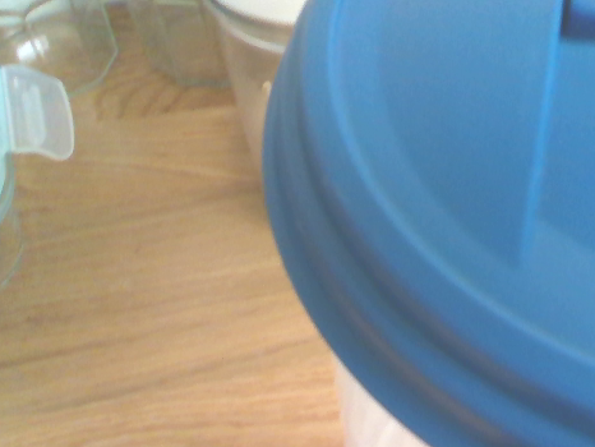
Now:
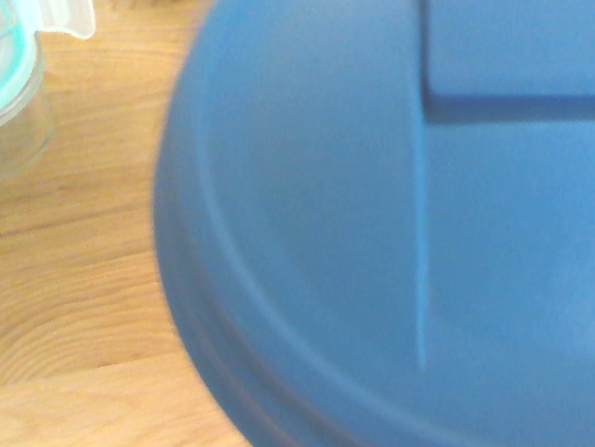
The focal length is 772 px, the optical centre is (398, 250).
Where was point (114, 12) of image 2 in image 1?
[99, 121]
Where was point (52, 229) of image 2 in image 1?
[14, 368]
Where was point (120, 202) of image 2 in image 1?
[93, 337]
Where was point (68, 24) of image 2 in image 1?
[43, 144]
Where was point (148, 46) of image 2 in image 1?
[135, 159]
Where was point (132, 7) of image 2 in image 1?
[119, 115]
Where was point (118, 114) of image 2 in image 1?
[97, 235]
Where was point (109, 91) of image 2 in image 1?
[89, 209]
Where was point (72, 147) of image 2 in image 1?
[43, 272]
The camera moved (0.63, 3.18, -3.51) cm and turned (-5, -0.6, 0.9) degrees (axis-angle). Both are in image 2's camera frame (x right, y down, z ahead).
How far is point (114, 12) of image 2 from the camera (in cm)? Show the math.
Same point in image 1: (99, 121)
Lens distortion: small
Corrected for the turn = (99, 121) rotated by (5, 0.6, -0.9) degrees = (100, 56)
Disparity in y = 56 − 12 = 44 px
Pixels from centre = 56 − 250 = -194 px
Depth = (focal length × move down − pixels from centre × move ahead) ÷ disparity = (772 × 3.18 − (-194) × (-3.51)) ÷ 44 = (2454.96 − 680.94) ÷ 44 = 1774.02 ÷ 44 = 40.3 cm
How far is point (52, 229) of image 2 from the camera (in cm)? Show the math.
Same point in image 1: (14, 368)
Lens distortion: small
Corrected for the turn = (14, 368) rotated by (5, 0.6, -0.9) degrees = (29, 305)
Disparity in y = 305 − 229 = 76 px
Pixels from centre = 305 − 250 = 55 px
Depth = (focal length × move down − pixels from centre × move ahead) ÷ disparity = (772 × 3.18 − 55 × (-3.51)) ÷ 76 = (2454.96 − (-193.05)) ÷ 76 = 2648.01 ÷ 76 = 34.8 cm
